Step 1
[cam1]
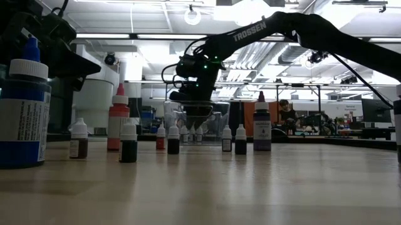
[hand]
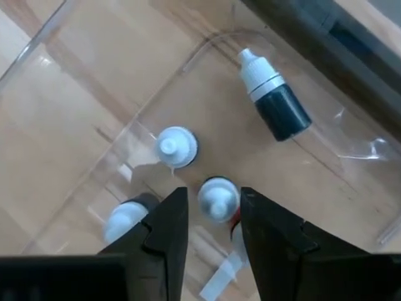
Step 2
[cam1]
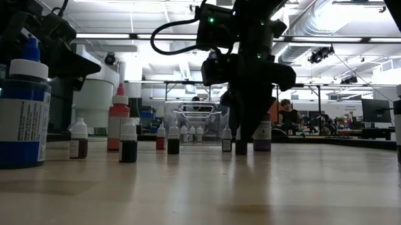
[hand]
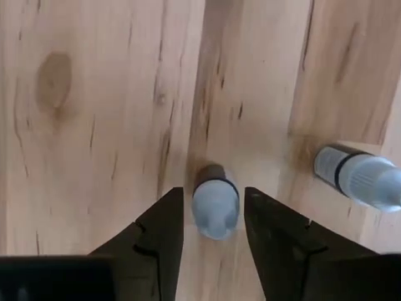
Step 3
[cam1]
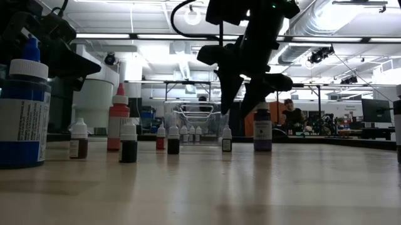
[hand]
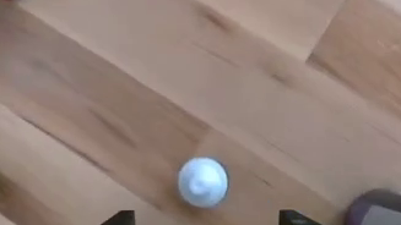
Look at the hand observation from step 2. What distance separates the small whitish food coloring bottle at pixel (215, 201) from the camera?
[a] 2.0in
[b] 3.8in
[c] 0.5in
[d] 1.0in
b
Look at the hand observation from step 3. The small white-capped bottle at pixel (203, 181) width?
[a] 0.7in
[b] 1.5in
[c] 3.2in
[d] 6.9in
a
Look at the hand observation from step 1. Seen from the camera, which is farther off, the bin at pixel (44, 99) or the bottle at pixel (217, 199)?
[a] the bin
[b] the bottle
a
